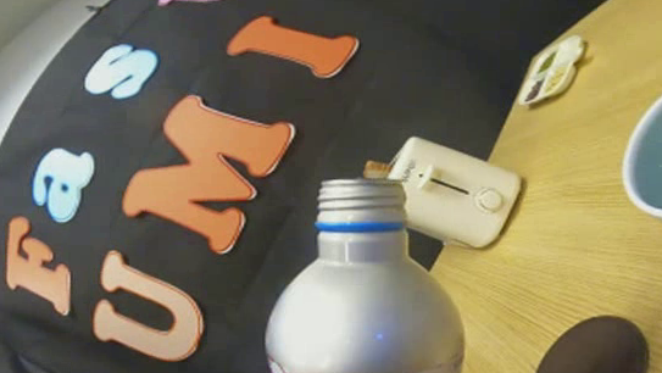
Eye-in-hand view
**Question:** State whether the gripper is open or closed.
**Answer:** Can't tell; its jaws aren't clearly visible.

**Question:** Estimate depth: the spot at pixel (584, 271). Answer in mm.
**Answer:** 245mm.

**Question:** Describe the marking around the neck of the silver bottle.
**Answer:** A blue ring runs around the neck, just below the screw threads.

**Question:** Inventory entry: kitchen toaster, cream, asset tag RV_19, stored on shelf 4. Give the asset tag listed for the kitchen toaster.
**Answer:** RV_19

**Question:** what's the real distance the wooden table at (660, 345) to the bottle at (365, 368)
Answer in mm.
**Answer:** 176mm.

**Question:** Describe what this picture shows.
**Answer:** A tilted view shows an uncapped silver bottle in front of a cream toaster, with a wooden table on the right and a black backdrop with colourful letters on the left.

**Question:** Which has the lower depth value, the wooden table at (660, 345) or the spot at pixel (107, 329)?
**Answer:** The wooden table at (660, 345).

**Question:** I'm trying to figure out if the bottle at (365, 368) or the point at (589, 368) is closer to the camera. Which?
**Answer:** The bottle.

